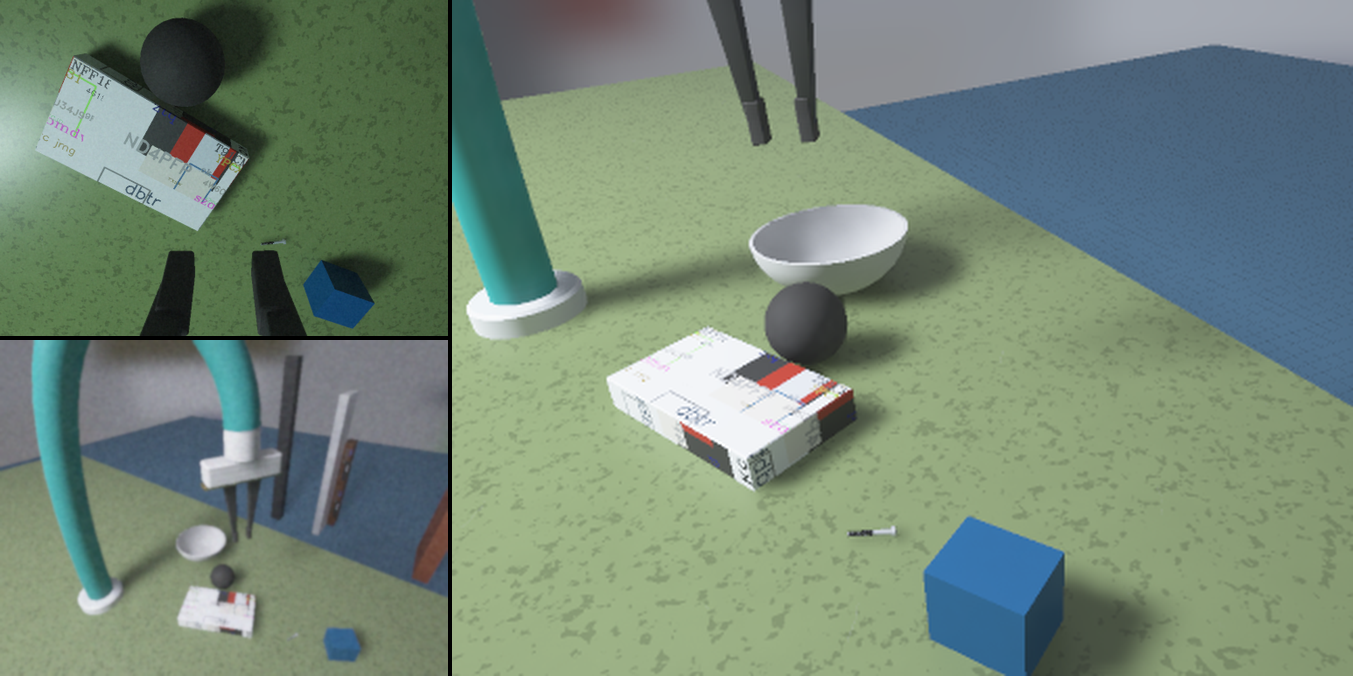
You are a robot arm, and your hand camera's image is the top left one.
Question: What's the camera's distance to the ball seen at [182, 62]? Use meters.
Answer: About 0.182 m.

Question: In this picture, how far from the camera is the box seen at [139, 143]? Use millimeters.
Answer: It's 236 mm away.

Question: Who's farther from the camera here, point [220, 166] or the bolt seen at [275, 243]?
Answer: That's the bolt seen at [275, 243].

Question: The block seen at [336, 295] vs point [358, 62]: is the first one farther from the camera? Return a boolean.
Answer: True

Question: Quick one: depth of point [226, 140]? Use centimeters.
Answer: It's about 24.9 cm away.

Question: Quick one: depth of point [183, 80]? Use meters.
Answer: That's 0.186 m.

